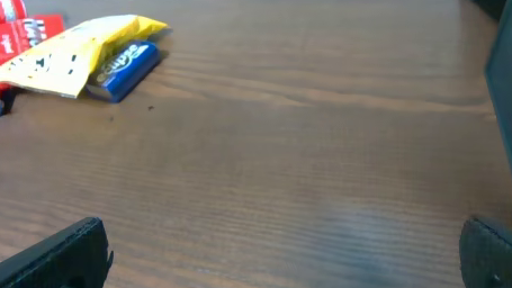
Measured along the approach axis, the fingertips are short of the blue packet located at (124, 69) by 11.0 inches.
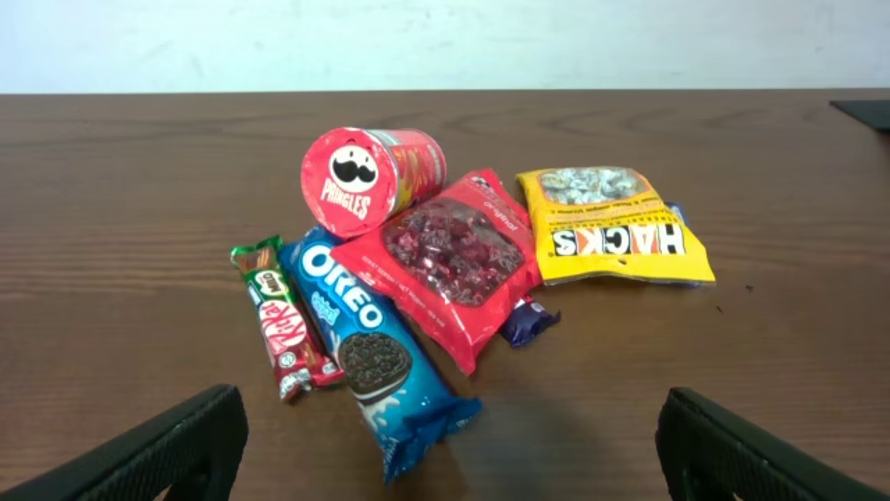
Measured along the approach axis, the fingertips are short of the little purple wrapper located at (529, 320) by 6.3 inches.
